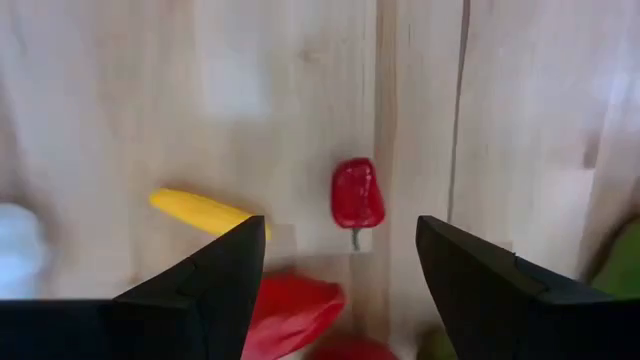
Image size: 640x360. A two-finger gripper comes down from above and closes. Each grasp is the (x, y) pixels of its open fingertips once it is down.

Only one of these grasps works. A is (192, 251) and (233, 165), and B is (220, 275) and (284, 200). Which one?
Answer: A

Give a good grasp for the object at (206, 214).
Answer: [[189, 236], [210, 174]]

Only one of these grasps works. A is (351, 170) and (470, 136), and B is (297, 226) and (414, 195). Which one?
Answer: B

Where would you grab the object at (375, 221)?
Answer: [[308, 190], [397, 185]]

